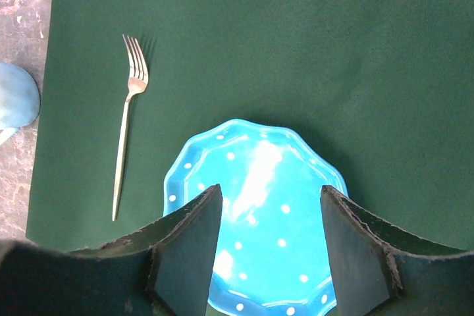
So is the plate near (259, 164) closer to the fingertips, or the fork near (137, 85)? Tell me briefly. -> Should be the plate.
